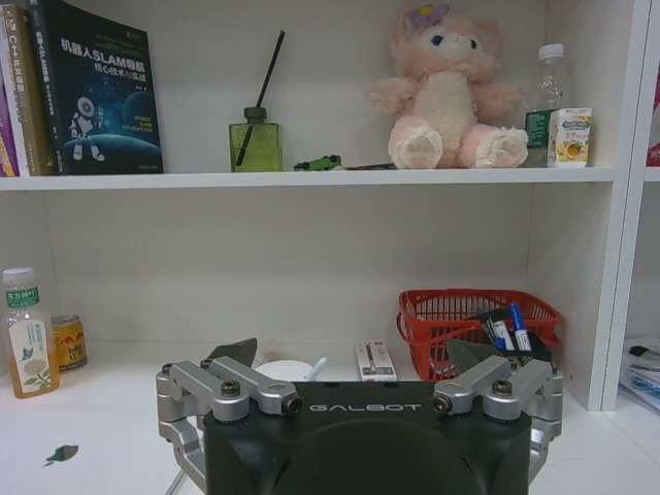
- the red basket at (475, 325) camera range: 61.3 cm
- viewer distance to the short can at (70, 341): 71.5 cm
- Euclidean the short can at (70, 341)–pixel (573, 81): 93.5 cm
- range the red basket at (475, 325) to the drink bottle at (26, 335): 69.1 cm
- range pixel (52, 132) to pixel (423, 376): 68.5 cm
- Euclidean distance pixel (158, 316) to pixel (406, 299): 51.2 cm
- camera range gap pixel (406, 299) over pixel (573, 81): 15.0 cm
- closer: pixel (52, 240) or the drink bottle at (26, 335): the drink bottle at (26, 335)
